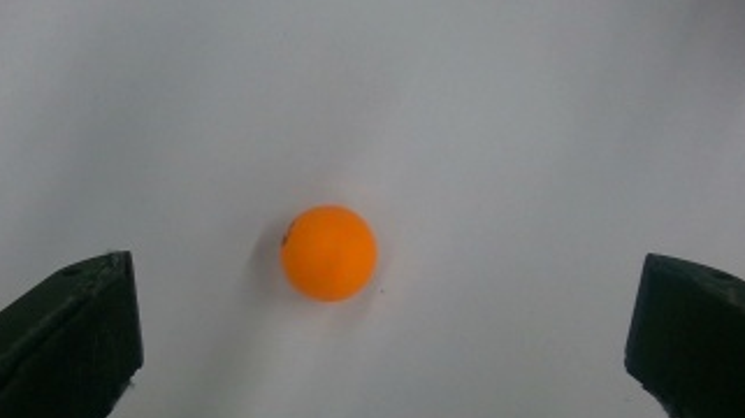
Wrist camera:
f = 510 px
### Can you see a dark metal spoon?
no

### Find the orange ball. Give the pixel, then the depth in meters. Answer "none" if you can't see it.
[328, 254], 0.199 m

